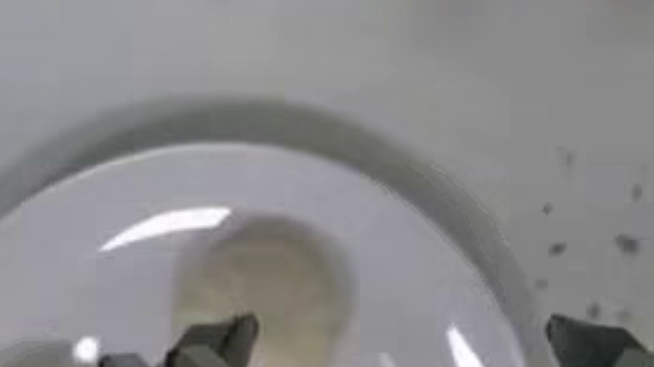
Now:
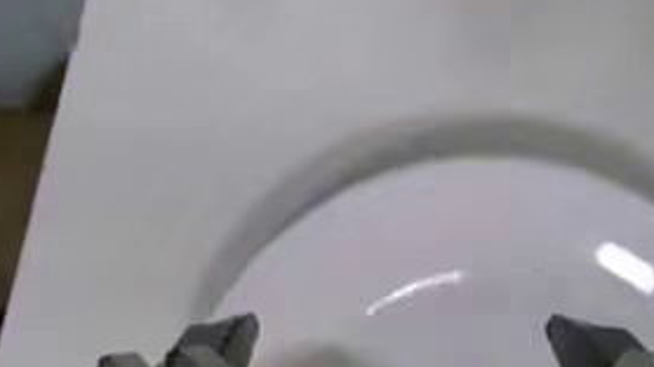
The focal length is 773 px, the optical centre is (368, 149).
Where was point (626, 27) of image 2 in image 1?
[372, 10]
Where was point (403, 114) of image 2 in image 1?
[142, 99]
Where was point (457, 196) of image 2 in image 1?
[192, 182]
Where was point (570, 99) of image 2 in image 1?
[316, 83]
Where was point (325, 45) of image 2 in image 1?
[58, 28]
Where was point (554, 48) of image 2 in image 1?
[299, 31]
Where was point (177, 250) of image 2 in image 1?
out of view
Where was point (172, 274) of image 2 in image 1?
out of view
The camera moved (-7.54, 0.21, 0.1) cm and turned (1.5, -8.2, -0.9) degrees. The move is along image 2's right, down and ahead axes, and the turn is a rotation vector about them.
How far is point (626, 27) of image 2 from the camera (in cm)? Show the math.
In image 1: (372, 10)
Lens distortion: small
Corrected for the turn = (372, 10) rotated by (-1.5, 8.2, 0.9) degrees = (485, 30)
Disparity in x = 485 − 626 = -141 px
Pixels from centre = 485 − 368 = 117 px
Depth = (focal length × move right − pixels from centre × move ahead) / disparity = (773 × (-7.54) − 117 × 0.1) / (-141) = (-5828.42 − 11.7) / (-141) = -5840.12 / (-141) = 41.4 cm
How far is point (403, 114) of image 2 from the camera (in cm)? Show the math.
In image 1: (142, 99)
Lens distortion: small
Corrected for the turn = (142, 99) rotated by (-1.5, 8.2, 0.9) degrees = (259, 118)
Disparity in x = 259 − 403 = -144 px
Pixels from centre = 259 − 368 = -109 px
Depth = (focal length × move right − pixels from centre × move ahead) / disparity = (773 × (-7.54) − (-109) × 0.1) / (-144) = (-5828.42 − (-10.9)) / (-144) = -5817.52 / (-144) = 40.4 cm
